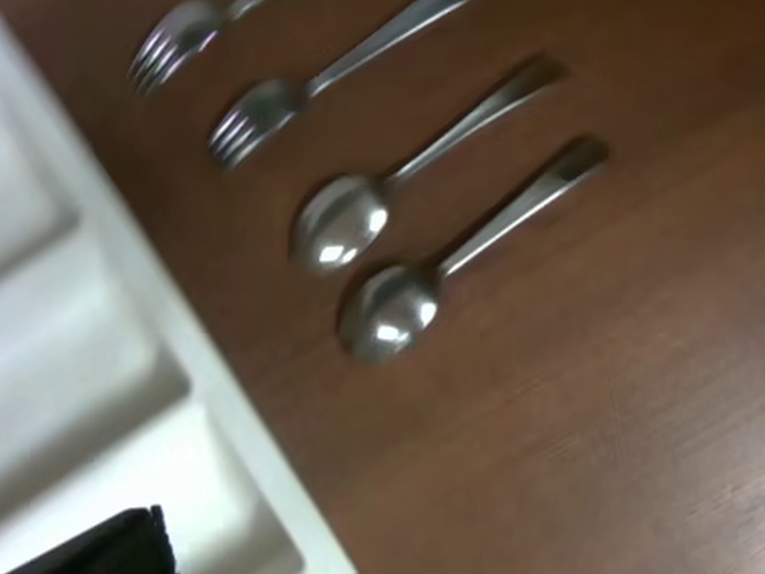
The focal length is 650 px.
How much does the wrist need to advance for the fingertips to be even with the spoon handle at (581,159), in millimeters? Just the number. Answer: 306
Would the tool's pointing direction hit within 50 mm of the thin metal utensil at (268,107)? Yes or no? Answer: No
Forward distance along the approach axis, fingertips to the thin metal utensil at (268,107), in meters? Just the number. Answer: 0.319
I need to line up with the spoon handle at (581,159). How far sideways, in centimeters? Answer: right: 6.0
